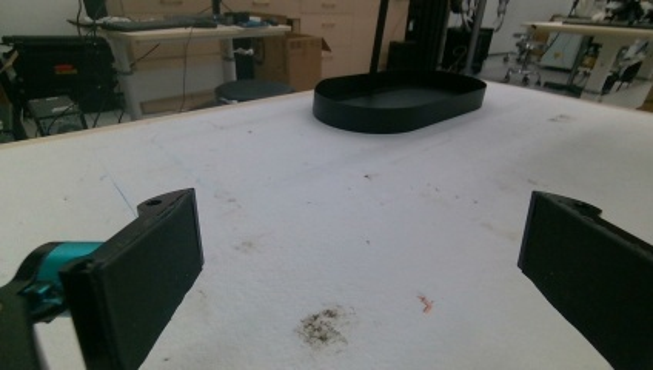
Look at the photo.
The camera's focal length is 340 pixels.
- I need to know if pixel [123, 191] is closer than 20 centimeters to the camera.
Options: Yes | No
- No
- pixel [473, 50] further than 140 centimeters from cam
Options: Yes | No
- Yes
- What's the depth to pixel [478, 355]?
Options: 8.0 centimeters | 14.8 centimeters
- 14.8 centimeters
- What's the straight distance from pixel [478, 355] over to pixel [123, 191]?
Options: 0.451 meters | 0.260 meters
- 0.260 meters
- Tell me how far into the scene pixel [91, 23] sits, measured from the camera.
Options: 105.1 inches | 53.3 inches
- 53.3 inches
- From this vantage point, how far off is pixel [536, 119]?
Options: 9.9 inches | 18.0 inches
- 18.0 inches
